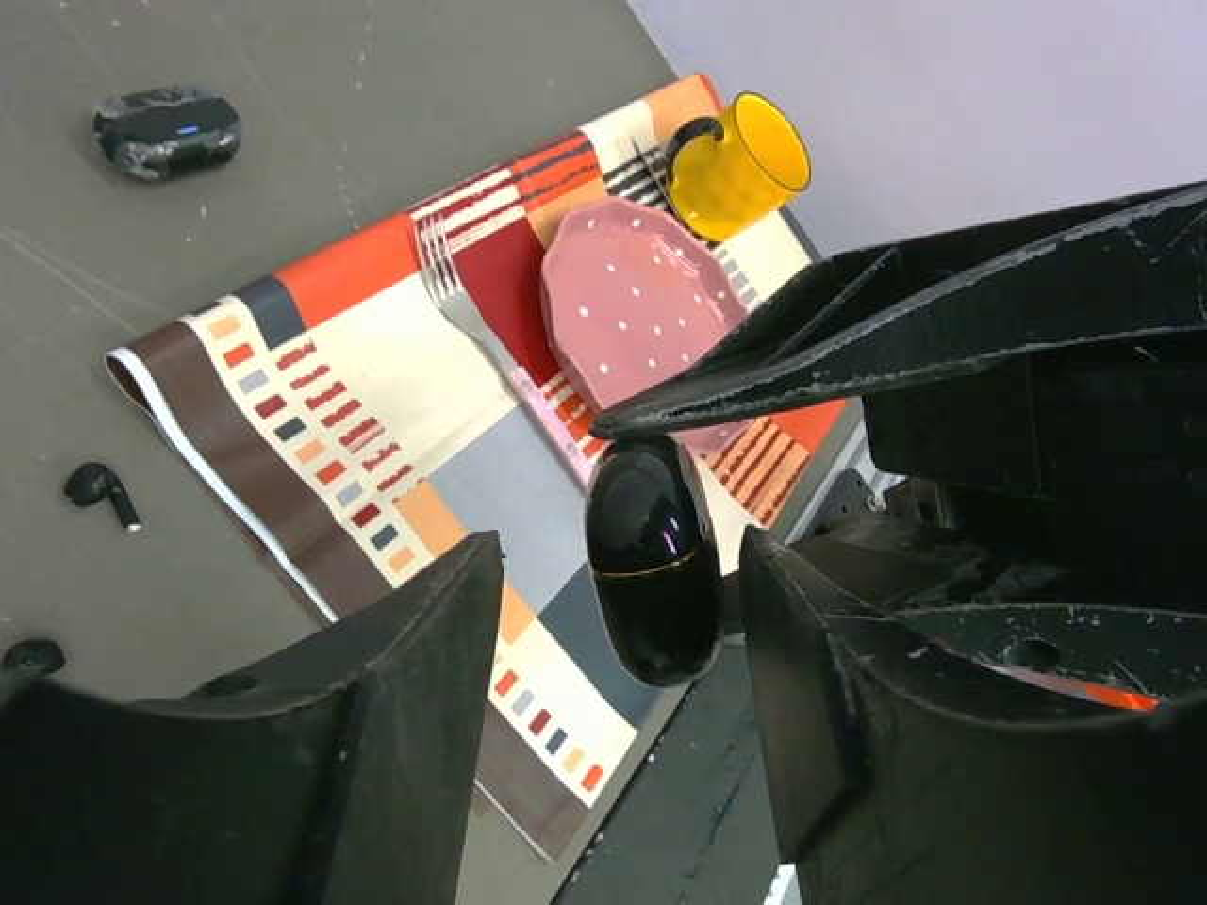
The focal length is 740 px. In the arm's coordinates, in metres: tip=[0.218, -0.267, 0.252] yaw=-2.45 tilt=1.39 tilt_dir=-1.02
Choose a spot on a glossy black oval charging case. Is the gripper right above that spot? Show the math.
Glossy black oval charging case: pixel (651, 555)
Spot straight below the gripper: (617, 548)
Gap right in the image ≈ -0.006 m (measured parallel to the ground, though from here the point appears right of the landing spot)
Gap up in the image ≈ -0.008 m
Image right, in the arm's axes = (cos(yaw), sin(yaw)) = (cos(-2.45), sin(-2.45)) = (-0.770, -0.638)
Image up, in the arm's axes = (-sin(yaw), cos(yaw)) = (0.638, -0.770)
Move = gap right * image right + gap up * image up = -0.006 * (-0.770, -0.638) + (-0.008) * (0.638, -0.770) = (0.000, 0.010) m
New position = tip + move = (0.218, -0.267) + (0.000, 0.010) = (0.218, -0.257) m
Length of the move = sqrt(0.000^2 + 0.010^2) = 0.010 m
Lined up (within 0.02 m)? 0.010 < 0.02, so yes
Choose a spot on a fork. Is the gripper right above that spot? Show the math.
Fork: pixel (462, 312)
Spot straight below the gripper: (617, 548)
Gap right in the image ≈ 0.049 m (measured parallel to the ground, though from here the point appears left of the landing spot)
Gap up in the image ≈ 0.224 m
Image right, in the arm's axes = (cos(yaw), sin(yaw)) = (cos(-2.45), sin(-2.45)) = (-0.770, -0.638)
Image up, in the arm's axes = (-sin(yaw), cos(yaw)) = (0.638, -0.770)
Move = gap right * image right + gap up * image up = 0.049 * (-0.770, -0.638) + 0.224 * (0.638, -0.770) = (0.105, -0.204) m
New position = tip + move = (0.218, -0.267) + (0.105, -0.204) = (0.323, -0.471) m
Length of the move = sqrt(0.105^2 + (-0.204)^2) = 0.229 m
Lined up (within 0.02 m)? 0.229 >= 0.02, so no
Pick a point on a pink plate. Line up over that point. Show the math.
Pink plate: pixel (632, 304)
Spot straight below the gripper: (617, 548)
Gap right in the image ≈ 0.172 m
Gap up in the image ≈ 0.282 m
Image right, in the arm's axes = (cos(yaw), sin(yaw)) = (cos(-2.45), sin(-2.45)) = (-0.770, -0.638)
Image up, in the arm's axes = (-sin(yaw), cos(yaw)) = (0.638, -0.770)
Move = gap right * image right + gap up * image up = 0.172 * (-0.770, -0.638) + 0.282 * (0.638, -0.770) = (0.047, -0.327) m
New position = tip + move = (0.218, -0.267) + (0.047, -0.327) = (0.265, -0.594) m
Length of the move = sqrt(0.047^2 + (-0.327)^2) = 0.330 m
Lined up before moving (within 0.02 m)? 0.330 >= 0.02, so no
